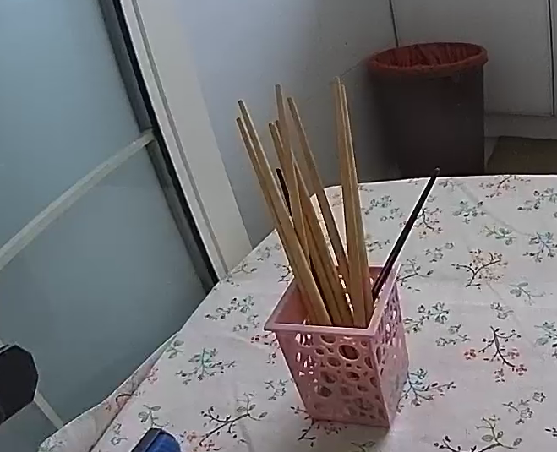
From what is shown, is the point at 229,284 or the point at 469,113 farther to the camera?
the point at 469,113

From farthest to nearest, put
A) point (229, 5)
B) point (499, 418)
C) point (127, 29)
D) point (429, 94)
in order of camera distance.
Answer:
1. point (429, 94)
2. point (229, 5)
3. point (127, 29)
4. point (499, 418)

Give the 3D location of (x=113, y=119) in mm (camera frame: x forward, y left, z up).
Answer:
(500, 168, 108)

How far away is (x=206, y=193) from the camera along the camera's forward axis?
23.54 inches

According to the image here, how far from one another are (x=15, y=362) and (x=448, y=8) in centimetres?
126.4

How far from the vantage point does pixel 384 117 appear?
1.250 meters

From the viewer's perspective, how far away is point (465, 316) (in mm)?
434

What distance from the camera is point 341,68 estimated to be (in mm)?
1072

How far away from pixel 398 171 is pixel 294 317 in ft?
3.209

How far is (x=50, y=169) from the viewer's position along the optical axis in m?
0.435

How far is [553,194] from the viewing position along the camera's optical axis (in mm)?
535

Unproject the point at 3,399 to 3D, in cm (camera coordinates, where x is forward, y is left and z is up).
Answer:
(13.2, 8.3, -4.6)

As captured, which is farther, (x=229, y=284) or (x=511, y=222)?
(x=229, y=284)

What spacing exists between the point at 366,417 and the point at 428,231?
260 mm

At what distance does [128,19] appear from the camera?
47.3 cm

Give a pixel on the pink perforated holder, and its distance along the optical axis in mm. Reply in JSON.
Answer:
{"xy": [346, 362], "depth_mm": 336}

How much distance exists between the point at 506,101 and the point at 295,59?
1.991 feet

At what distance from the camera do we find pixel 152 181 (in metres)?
0.548
